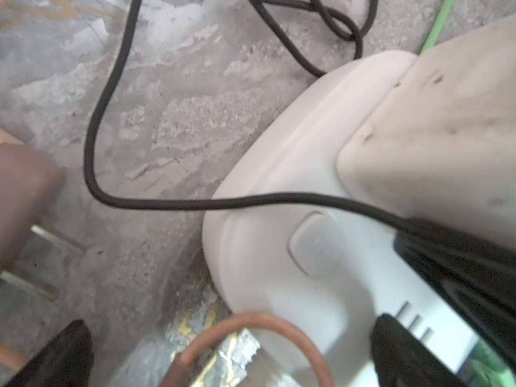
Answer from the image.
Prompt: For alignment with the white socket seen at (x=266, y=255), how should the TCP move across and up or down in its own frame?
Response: Move the gripper 1.1 centimetres to the right and 2.5 centimetres up.

